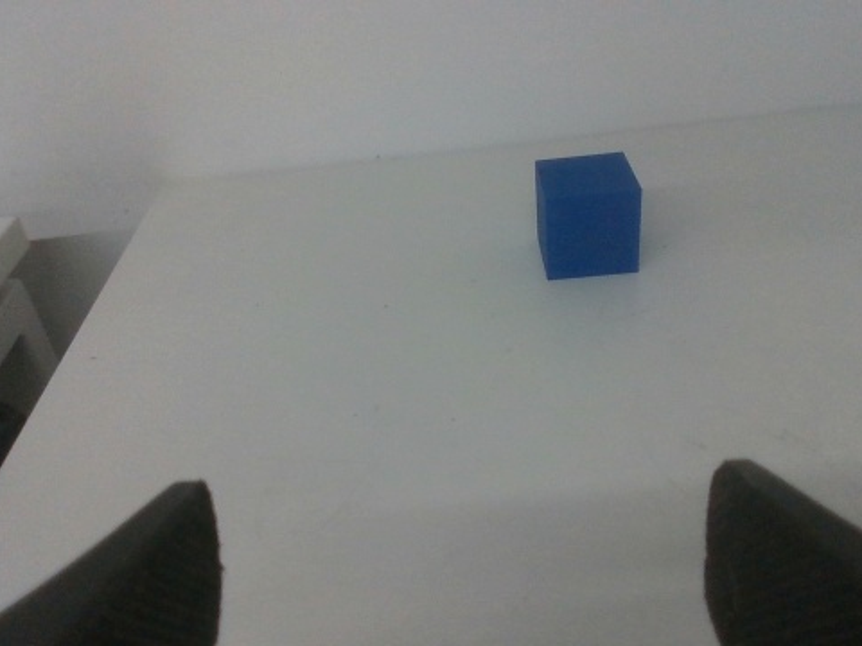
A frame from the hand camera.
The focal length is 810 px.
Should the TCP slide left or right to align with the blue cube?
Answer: right
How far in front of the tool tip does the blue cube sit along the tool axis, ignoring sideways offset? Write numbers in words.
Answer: thirty-two centimetres
